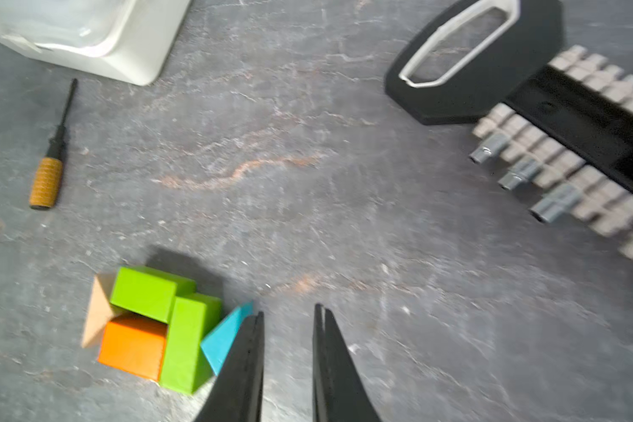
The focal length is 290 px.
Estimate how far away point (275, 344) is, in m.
0.231
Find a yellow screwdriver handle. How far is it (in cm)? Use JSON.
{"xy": [49, 172], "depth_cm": 32.3}
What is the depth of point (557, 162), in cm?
18.9
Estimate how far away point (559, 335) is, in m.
0.187
